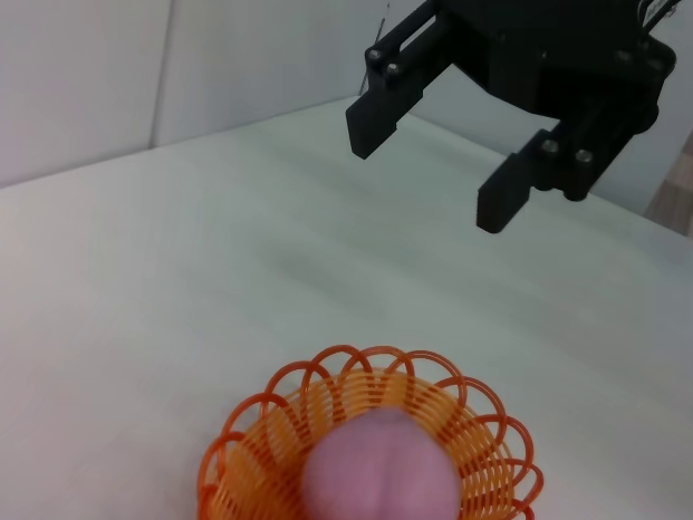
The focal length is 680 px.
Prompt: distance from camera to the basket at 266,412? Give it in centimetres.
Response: 30

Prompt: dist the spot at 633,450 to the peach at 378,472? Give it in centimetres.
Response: 22

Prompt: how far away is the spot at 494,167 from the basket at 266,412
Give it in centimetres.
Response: 54

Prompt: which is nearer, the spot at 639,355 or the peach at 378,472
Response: peach at 378,472

